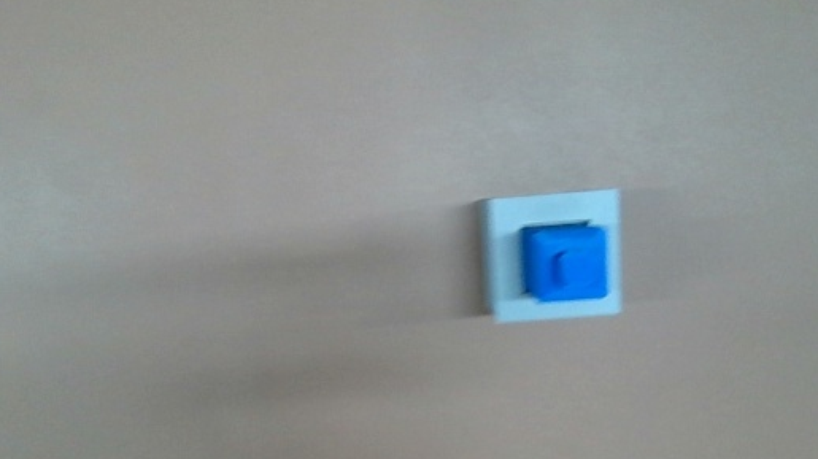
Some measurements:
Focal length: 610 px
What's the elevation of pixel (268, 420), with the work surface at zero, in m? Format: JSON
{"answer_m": 0.000}

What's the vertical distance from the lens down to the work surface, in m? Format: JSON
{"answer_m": 0.525}

